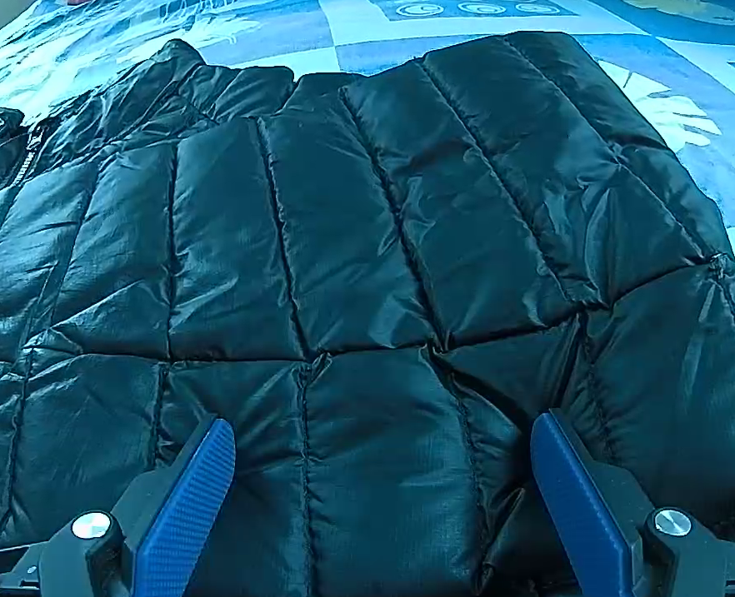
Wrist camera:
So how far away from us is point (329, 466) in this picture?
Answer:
10.9cm.
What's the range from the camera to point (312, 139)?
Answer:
19.1cm.
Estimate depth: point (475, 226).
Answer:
14.8cm.
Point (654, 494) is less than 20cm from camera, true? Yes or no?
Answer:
Yes.
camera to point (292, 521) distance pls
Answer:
10.1cm.
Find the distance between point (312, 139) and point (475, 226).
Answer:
7.8cm.
